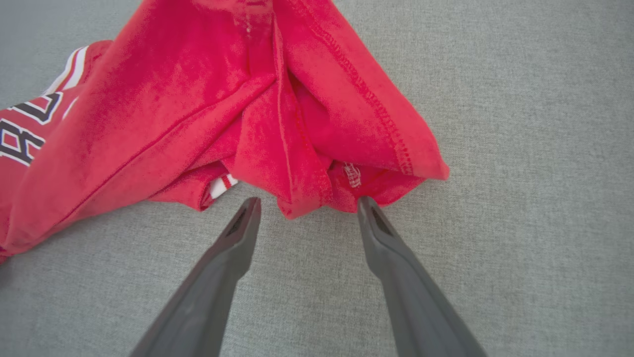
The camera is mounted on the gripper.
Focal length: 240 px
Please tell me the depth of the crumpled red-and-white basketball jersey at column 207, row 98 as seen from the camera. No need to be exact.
11cm
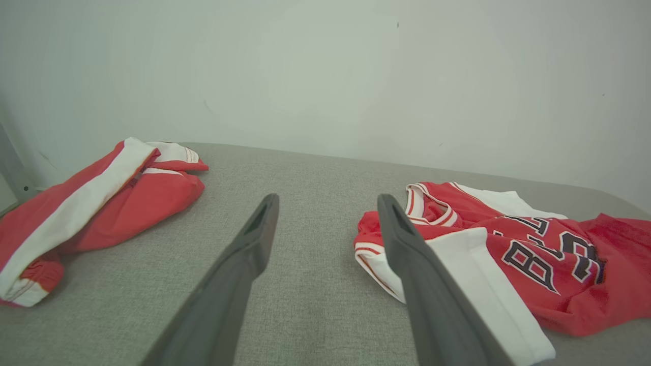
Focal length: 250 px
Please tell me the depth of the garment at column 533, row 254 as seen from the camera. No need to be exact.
22cm
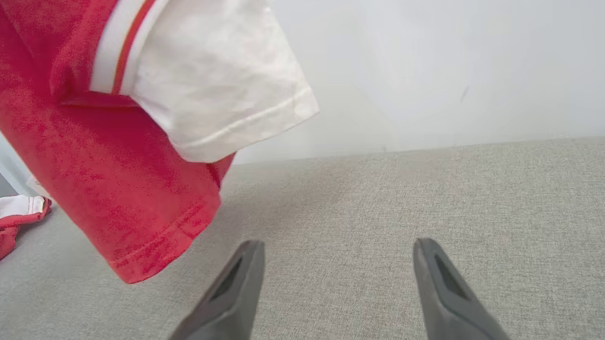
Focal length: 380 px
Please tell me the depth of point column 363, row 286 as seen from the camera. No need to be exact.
22cm
